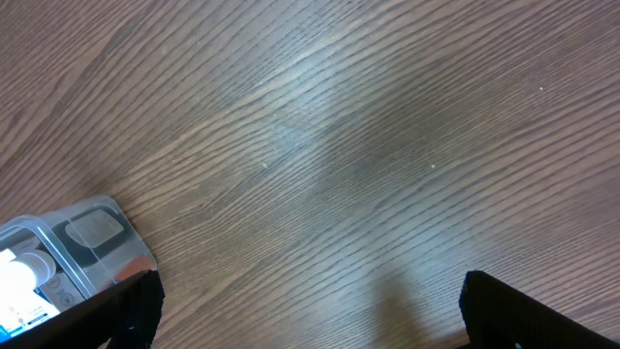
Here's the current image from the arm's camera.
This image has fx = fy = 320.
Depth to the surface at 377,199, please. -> Its depth is about 326 mm.
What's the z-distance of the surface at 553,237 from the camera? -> Somewhere near 316 mm.
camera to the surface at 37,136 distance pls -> Roughly 351 mm from the viewpoint.
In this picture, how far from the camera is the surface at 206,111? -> 322 mm or so.
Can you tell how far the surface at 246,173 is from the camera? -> Looks like 334 mm.
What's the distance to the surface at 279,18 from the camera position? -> The depth is 292 mm.
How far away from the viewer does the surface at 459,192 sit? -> Somewhere near 315 mm.
